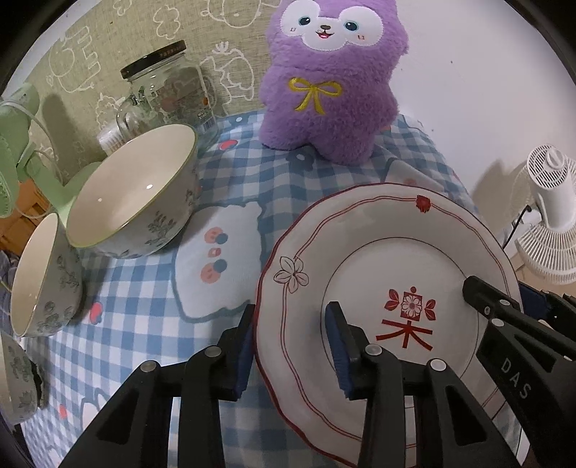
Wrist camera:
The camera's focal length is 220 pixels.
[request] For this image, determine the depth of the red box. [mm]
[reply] not in this picture
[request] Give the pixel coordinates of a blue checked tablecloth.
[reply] (144, 306)
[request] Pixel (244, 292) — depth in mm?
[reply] about 143 millimeters
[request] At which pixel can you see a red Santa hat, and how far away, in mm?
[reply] no red Santa hat in view
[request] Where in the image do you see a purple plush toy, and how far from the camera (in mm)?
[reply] (331, 90), 143 millimeters
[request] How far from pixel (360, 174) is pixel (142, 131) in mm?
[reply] about 224 millimeters
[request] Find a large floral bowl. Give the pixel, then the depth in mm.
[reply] (137, 190), 162 millimeters
